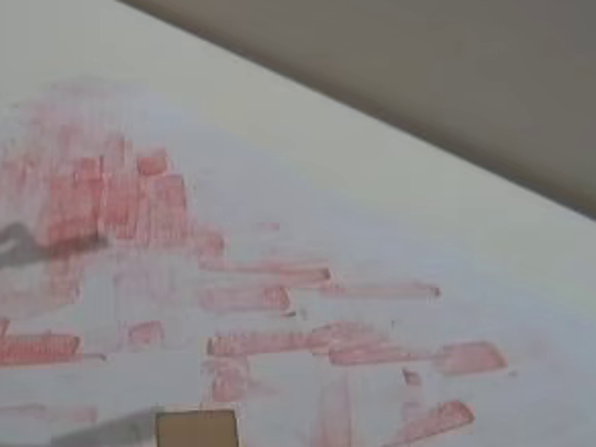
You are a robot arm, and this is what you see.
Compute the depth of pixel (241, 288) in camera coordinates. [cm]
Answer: 28.1 centimetres
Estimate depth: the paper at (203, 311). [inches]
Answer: 10.8 inches
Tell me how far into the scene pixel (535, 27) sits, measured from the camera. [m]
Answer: 0.302 metres
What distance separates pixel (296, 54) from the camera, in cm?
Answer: 36.7 centimetres
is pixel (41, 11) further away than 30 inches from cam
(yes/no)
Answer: no
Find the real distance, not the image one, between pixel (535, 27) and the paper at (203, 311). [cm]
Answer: 15.3 centimetres
